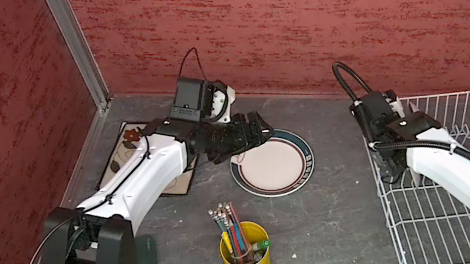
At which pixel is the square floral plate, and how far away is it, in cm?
(182, 184), 102.5 cm
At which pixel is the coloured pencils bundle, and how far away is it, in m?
(228, 222), 0.804 m
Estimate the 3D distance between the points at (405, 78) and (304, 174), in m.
0.415
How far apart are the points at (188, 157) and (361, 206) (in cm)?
50.1
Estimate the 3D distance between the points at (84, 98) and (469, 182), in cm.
104.4
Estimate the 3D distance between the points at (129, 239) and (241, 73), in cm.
79.1
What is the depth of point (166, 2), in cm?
104.9
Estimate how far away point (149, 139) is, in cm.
63.8
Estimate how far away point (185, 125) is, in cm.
67.9
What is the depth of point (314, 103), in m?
1.245
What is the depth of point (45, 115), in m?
1.008
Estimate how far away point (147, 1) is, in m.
1.047
